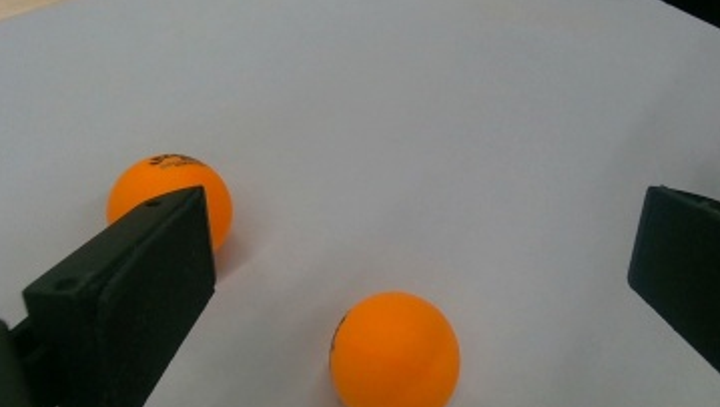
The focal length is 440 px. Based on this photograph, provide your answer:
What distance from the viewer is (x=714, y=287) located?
2.84 inches

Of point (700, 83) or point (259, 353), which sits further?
point (700, 83)

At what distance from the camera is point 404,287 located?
0.568 feet

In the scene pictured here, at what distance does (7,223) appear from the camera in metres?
0.166

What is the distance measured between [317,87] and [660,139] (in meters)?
0.201

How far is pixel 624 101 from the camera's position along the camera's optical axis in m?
0.263

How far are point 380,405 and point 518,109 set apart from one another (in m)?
0.184

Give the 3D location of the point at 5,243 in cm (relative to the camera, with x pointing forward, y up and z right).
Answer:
(16.2, -1.5, -12.9)

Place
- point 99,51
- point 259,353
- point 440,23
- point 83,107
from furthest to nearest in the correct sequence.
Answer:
1. point 440,23
2. point 99,51
3. point 83,107
4. point 259,353

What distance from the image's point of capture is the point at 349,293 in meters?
0.169

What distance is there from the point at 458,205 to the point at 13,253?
17.6 centimetres

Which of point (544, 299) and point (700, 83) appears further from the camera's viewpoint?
point (700, 83)

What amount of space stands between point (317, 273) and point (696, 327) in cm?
12.3

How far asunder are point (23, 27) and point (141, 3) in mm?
58

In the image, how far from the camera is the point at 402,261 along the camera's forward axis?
0.180m

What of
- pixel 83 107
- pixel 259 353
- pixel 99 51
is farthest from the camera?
pixel 99 51

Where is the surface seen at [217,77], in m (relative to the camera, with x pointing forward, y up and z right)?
(0.224, 0.065, -0.073)

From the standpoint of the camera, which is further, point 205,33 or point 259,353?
point 205,33

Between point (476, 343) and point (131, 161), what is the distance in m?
0.161

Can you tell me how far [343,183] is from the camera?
0.648 feet

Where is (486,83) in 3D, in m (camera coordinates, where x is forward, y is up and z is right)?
(0.252, 0.071, 0.074)

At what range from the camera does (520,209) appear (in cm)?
20.4

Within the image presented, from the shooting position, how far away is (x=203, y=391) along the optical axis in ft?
0.469
